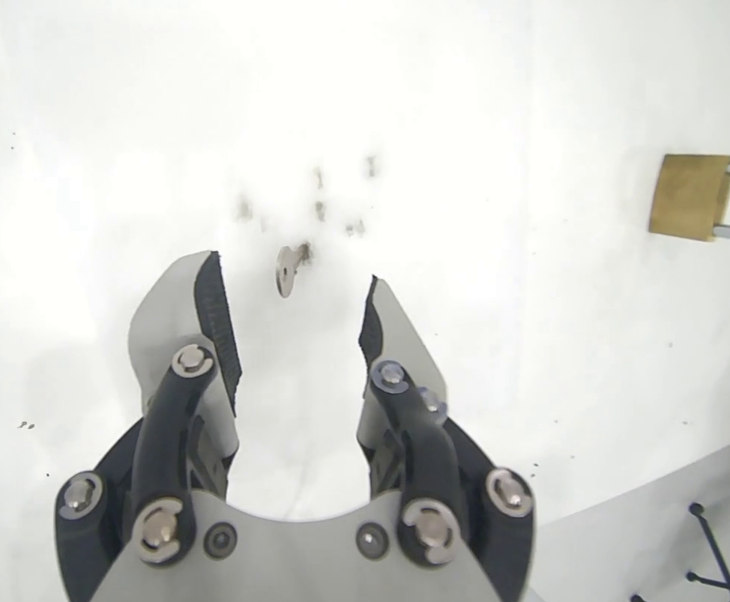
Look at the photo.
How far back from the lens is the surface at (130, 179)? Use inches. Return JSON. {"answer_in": 5}
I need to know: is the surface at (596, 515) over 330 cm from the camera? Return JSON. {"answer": false}
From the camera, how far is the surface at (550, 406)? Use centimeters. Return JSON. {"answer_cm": 25}
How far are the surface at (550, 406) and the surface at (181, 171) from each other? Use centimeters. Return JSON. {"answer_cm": 25}
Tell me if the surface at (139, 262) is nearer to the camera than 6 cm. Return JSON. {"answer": false}
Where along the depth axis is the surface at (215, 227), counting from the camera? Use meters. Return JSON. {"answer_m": 0.14}
